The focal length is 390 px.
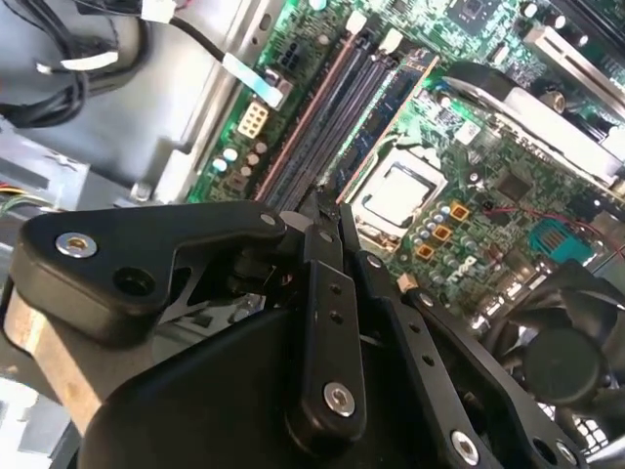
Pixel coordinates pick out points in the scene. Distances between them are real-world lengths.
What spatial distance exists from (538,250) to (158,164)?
0.890ft

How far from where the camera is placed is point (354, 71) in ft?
0.704

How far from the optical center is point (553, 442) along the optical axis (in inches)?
3.12

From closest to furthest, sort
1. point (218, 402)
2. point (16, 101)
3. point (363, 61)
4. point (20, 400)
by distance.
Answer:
1. point (218, 402)
2. point (20, 400)
3. point (363, 61)
4. point (16, 101)

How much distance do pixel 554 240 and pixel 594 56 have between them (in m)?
0.115

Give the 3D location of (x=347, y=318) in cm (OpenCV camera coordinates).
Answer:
(0.8, 1.8, 8.5)

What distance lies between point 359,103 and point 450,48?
0.192 ft

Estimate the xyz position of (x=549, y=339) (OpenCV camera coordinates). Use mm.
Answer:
(137, 61, 221)

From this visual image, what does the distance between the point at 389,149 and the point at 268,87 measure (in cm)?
8.5

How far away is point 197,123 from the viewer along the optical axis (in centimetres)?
24.7

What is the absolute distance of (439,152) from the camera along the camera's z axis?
248 mm

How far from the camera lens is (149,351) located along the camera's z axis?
2.77 inches

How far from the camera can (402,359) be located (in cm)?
8.1

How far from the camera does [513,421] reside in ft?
0.265

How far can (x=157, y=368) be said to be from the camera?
0.205 ft

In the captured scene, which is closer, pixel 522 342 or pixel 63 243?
pixel 63 243

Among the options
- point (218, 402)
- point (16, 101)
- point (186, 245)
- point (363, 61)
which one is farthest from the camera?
point (16, 101)

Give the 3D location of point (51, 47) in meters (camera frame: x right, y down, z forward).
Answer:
(-0.151, -0.108, 0.222)

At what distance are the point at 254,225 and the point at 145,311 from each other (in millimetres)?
43

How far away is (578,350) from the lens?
204mm

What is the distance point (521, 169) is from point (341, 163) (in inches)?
6.00

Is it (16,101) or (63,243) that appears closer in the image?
(63,243)

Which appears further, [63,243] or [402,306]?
[402,306]
